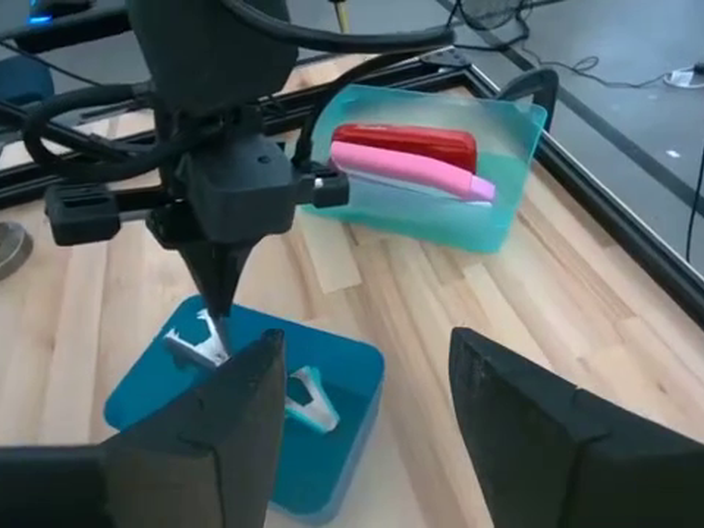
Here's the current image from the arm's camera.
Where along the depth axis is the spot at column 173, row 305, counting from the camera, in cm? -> approximately 48.5 cm
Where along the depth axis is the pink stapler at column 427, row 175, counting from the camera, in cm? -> approximately 48.2 cm
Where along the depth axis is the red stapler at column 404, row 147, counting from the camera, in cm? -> approximately 54.2 cm
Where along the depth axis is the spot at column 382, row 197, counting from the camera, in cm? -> approximately 50.0 cm
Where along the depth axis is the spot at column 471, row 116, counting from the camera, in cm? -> approximately 57.4 cm
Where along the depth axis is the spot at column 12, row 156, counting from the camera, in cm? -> approximately 70.2 cm
